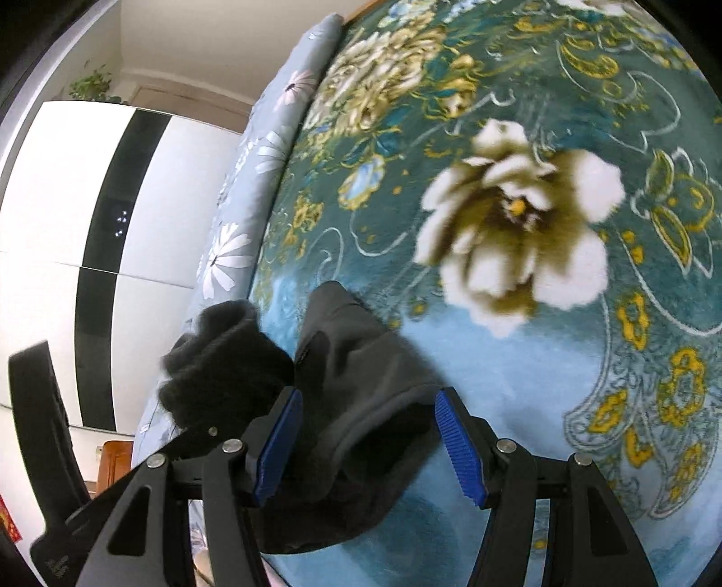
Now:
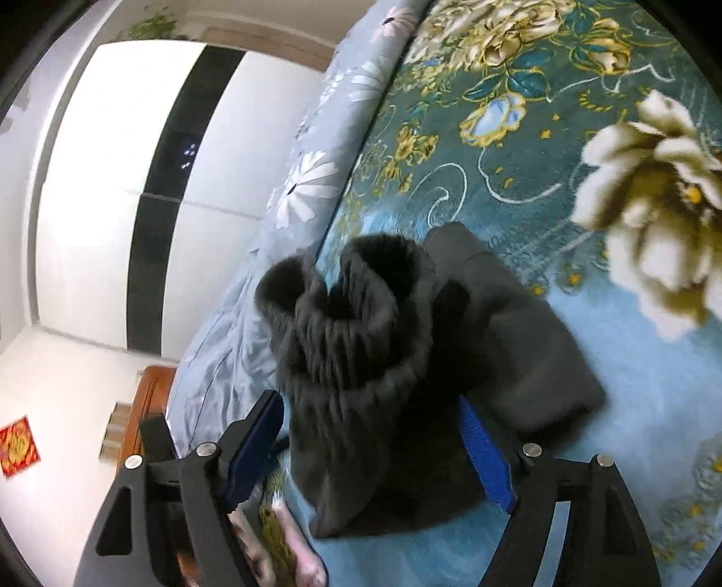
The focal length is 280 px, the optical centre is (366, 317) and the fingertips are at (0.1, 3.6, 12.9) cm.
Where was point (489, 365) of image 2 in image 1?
[354, 389]
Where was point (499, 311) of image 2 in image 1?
[354, 348]
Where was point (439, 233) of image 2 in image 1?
[317, 292]
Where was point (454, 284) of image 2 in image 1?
[321, 334]
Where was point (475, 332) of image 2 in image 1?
[341, 367]
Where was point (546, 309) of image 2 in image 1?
[394, 338]
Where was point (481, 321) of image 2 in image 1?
[340, 359]
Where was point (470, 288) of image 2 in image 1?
[329, 334]
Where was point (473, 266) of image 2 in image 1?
[337, 316]
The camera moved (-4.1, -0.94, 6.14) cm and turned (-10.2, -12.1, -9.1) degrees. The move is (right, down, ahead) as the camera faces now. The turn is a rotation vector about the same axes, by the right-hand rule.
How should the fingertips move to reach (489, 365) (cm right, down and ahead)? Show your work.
Match in image 1: (354, 389)
Lens distortion: too large to triangulate
Estimated depth: about 14.1 cm
Right of the camera: about 6.8 cm
Down from the camera: about 2.6 cm
From the fingertips = (right, down, depth) - fingertips = (6.8, 2.6, 14.1) - (0.1, 3.6, 12.9) = (6.7, -1.0, 1.2) cm
Would closing now pinch that exact spot? no
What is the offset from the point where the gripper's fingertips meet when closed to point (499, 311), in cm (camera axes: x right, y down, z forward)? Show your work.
Match in image 1: (354, 348)
Lens distortion: too large to triangulate
Estimated depth: about 14.7 cm
Right of the camera: about 7.6 cm
Down from the camera: about -0.3 cm
From the fingertips = (right, down, depth) - fingertips = (7.6, -0.3, 14.7) - (0.1, 3.6, 12.9) = (7.5, -3.9, 1.8) cm
Would closing now pinch that exact spot? no
